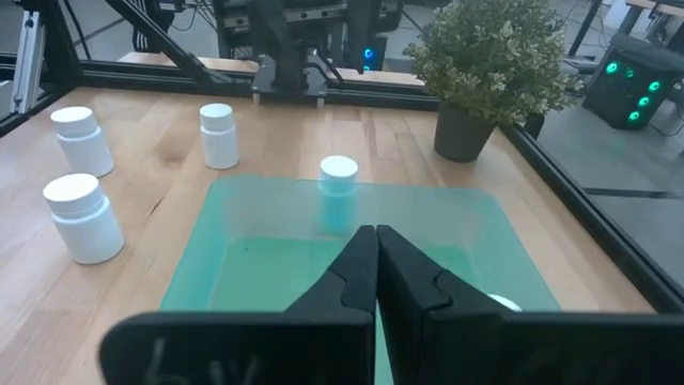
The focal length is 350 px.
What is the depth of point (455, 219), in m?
0.338
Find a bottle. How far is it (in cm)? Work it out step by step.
Pixel: (83, 218)
Edge pixels: (66, 175), (102, 261)
Size in pixels = sqrt((102 - 66)**2 + (261 - 175)**2) = 93 px
True size ~ 7.6 cm
Distance from the camera = focal length * true size / size in pixels = 350 * 7.6 / 93 = 28.6 cm
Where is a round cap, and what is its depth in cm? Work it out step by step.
Pixel: (217, 121)
Edge pixels: (200, 117), (233, 117)
Size in pixels = 233 - 200 = 33 px
True size ~ 3.5 cm
Distance from the camera = focal length * true size / size in pixels = 350 * 3.5 / 33 = 37.1 cm
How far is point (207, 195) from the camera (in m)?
0.281
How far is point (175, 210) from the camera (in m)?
0.360
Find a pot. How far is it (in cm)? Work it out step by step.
Pixel: (464, 129)
Edge pixels: (436, 126), (483, 147)
Size in pixels = sqrt((483 - 436)**2 + (147 - 126)**2) = 51 px
True size ~ 7.0 cm
Distance from the camera = focal length * true size / size in pixels = 350 * 7.0 / 51 = 48.0 cm
